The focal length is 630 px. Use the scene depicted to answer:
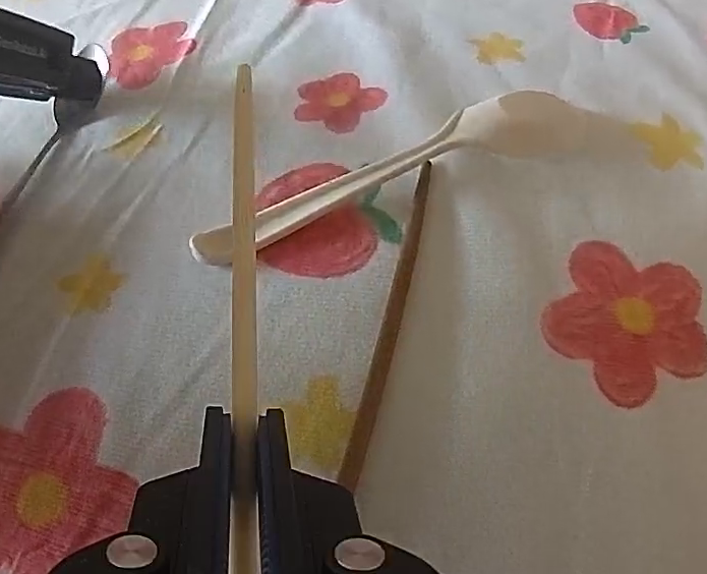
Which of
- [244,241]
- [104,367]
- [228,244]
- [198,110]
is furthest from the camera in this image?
[198,110]

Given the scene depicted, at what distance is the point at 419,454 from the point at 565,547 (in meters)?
0.05

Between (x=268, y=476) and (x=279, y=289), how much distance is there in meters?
0.10

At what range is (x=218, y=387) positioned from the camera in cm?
17.3

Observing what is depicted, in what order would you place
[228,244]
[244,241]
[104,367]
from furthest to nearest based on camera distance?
[228,244], [104,367], [244,241]

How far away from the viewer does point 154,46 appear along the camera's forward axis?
10.96 inches

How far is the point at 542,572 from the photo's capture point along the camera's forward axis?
13.8 centimetres

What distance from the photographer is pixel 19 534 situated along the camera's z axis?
14.9 centimetres

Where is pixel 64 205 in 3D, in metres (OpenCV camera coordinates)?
(-0.110, -0.032, 0.221)

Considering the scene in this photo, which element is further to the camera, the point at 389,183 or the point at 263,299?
the point at 389,183

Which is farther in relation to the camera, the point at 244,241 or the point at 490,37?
the point at 490,37

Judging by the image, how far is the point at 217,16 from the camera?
287 millimetres

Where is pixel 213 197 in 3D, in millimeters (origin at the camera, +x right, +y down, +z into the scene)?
(-49, -31, 216)

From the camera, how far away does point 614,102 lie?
0.750 feet

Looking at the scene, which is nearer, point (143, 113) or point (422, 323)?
point (422, 323)

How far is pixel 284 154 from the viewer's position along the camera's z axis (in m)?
0.23

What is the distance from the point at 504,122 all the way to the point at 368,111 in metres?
0.06

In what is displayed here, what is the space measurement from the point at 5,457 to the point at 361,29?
226 mm

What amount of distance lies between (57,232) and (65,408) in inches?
2.93

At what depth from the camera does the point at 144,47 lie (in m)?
0.28

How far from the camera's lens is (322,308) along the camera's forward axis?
18.6 centimetres

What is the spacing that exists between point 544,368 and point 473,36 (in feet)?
0.52

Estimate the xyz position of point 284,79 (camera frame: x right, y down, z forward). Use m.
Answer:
(-0.027, -0.086, 0.250)
